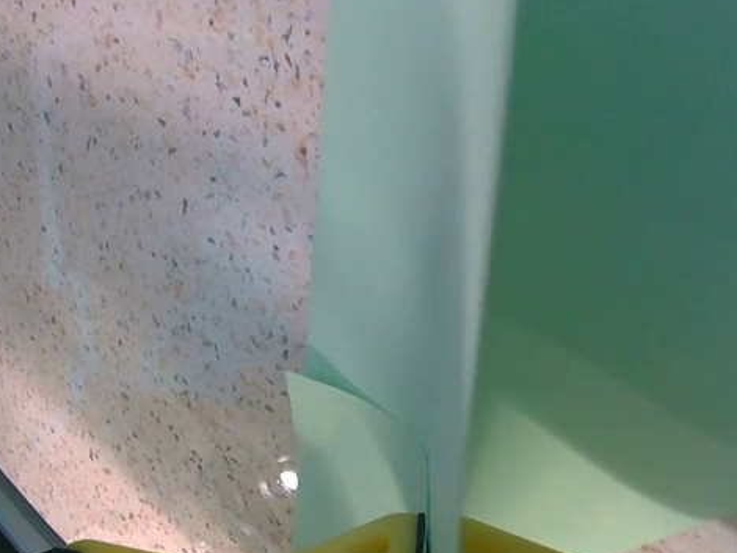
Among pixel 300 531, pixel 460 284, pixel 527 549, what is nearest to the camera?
pixel 527 549

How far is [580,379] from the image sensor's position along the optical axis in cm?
9.9

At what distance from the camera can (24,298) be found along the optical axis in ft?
0.82

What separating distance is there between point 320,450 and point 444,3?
0.10m

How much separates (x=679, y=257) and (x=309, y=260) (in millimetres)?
80

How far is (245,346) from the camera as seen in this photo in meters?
0.16

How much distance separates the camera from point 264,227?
0.15m

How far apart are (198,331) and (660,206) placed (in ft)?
0.42

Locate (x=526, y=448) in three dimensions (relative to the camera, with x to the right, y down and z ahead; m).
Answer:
(0.029, 0.031, 0.108)

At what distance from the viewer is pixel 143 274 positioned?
18.8 cm

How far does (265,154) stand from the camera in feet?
0.47

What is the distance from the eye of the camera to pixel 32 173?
0.22m

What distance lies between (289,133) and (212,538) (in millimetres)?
134

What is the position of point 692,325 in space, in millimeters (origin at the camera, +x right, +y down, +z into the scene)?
(48, 7, 86)

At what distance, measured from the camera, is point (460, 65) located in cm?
10.5

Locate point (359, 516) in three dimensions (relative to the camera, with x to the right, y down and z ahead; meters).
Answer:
(-0.002, 0.058, 0.145)

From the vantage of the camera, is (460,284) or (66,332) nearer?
(460,284)

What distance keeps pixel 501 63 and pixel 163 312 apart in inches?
5.00

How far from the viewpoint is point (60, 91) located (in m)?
0.20

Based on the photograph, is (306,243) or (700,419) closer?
(700,419)

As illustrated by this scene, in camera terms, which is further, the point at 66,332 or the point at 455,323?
the point at 66,332

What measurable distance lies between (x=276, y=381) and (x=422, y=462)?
0.05m

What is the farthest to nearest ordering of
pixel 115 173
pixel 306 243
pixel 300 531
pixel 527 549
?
pixel 115 173 > pixel 300 531 > pixel 306 243 > pixel 527 549
